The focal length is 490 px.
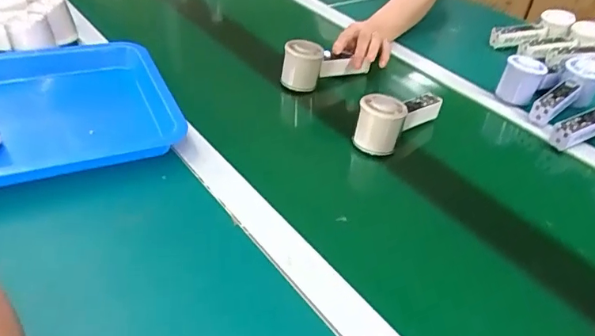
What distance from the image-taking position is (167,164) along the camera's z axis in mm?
551

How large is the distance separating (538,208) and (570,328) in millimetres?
279

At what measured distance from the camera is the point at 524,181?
0.718 meters

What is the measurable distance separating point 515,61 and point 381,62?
0.198m

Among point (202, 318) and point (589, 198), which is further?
point (589, 198)

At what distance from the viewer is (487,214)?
526 millimetres

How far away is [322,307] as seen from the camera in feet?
1.367

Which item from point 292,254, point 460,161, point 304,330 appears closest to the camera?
point 304,330

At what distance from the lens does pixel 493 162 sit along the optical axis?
77.4 centimetres

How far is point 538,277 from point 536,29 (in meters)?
0.613

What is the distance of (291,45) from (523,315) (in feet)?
1.486

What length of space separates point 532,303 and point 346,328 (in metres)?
0.220

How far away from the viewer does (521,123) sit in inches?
28.87

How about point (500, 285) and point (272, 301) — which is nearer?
point (272, 301)

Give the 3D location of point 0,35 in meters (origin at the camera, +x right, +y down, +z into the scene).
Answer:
(-0.415, -0.185, 0.687)

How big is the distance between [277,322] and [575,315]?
30.1 cm

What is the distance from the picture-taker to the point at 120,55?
0.687m

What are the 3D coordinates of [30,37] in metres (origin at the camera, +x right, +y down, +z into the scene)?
(-0.373, -0.182, 0.685)

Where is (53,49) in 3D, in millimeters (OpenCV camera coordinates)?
(-343, -166, 690)

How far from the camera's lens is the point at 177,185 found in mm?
528

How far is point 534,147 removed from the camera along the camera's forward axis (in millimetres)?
724

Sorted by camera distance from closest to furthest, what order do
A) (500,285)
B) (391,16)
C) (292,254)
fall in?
(292,254) < (500,285) < (391,16)

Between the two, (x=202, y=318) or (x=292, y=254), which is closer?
(x=202, y=318)
